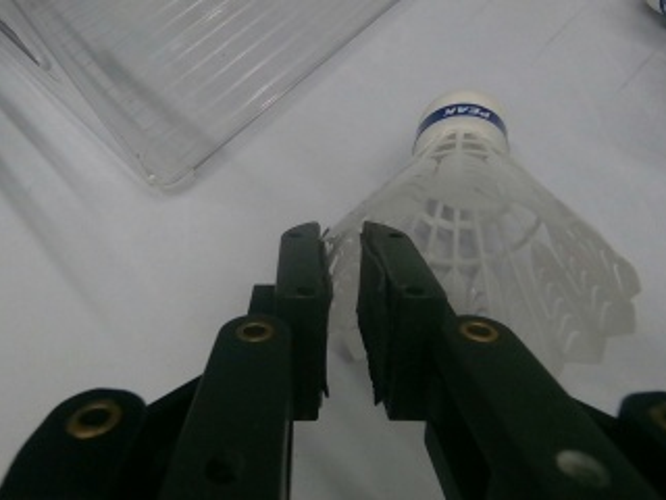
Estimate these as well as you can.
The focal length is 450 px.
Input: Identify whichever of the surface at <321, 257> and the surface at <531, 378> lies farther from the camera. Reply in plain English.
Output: In terms of distance to the camera, between the surface at <321, 257> and the surface at <531, 378> the larger belongs to the surface at <321, 257>.
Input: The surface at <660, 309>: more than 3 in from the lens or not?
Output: Yes.
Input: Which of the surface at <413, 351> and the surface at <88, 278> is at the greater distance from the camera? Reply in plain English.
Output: Between the surface at <413, 351> and the surface at <88, 278>, the more distant from the lens is the surface at <88, 278>.
